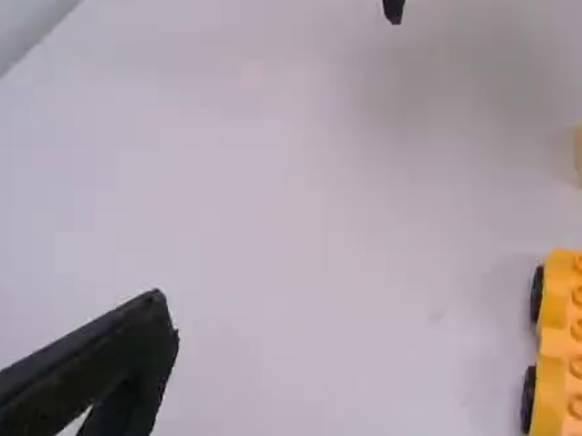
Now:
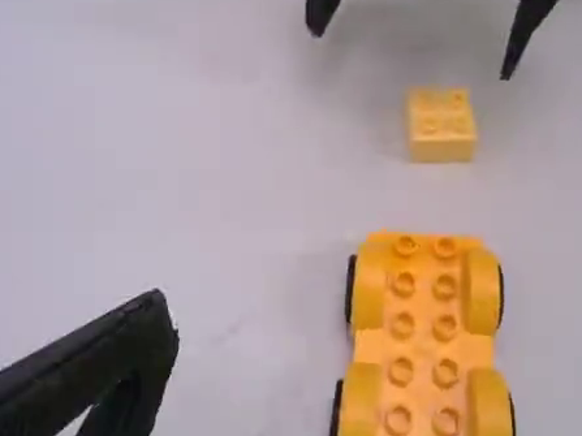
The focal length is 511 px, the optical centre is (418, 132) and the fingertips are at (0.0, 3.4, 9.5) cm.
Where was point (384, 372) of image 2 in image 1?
[567, 365]
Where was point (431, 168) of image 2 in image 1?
out of view
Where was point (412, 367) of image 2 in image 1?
out of view
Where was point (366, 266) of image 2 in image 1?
[551, 276]
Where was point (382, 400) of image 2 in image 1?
[566, 387]
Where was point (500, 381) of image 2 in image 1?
out of view
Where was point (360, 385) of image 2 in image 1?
[548, 372]
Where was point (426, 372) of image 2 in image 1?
out of view
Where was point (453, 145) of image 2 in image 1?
out of view
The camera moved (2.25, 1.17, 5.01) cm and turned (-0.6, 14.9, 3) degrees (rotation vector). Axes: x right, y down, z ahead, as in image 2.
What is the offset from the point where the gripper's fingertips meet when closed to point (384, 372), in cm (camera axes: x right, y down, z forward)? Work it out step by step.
In image 1: (567, 365)
Lens distortion: small
Without the rotation = (567, 365) rotated by (0.6, -14.9, -3) degrees = (441, 345)
Shift in x = 441 - 384 = 57 px
Pixels from centre = 441 - 418 = 23 px
Depth = (focal length * move right - pixels from centre * move ahead) / shift = (511 * 2.25 - 23 * 5.01) / 57 = (1149.75 - 115.23) / 57 = 1034.52 / 57 = 18.1 cm
Right of the camera = (x - centre x) * depth / focal length = (384 - 418) * 18.1 / 511 = -1.2 cm
Down from the camera = (y - centre y) * depth / focal length = (372 - 132) * 18.1 / 511 = 8.5 cm
Offset = (right, down, depth) - fingertips = (-1.2, 8.5, 18.1) - (0.0, 3.4, 9.5) = (-1.2, 5.1, 8.6) cm
Would the fingertips close on that exact spot? no
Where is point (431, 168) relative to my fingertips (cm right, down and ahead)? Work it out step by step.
In image 1: out of view, so can't triangulate
Depth ≈ 26.3 cm
Right of the camera = (x - centre x) * depth / focal length = (431 - 418) * 26.3 / 511 = 0.7 cm
Down from the camera = (y - centre y) * depth / focal length = (168 - 132) * 26.3 / 511 = 1.9 cm
Offset = (right, down, depth) - fingertips = (0.7, 1.9, 26.3) - (0.0, 3.4, 9.5) = (0.7, -1.5, 16.8) cm
Would the fingertips close on that exact spot? no
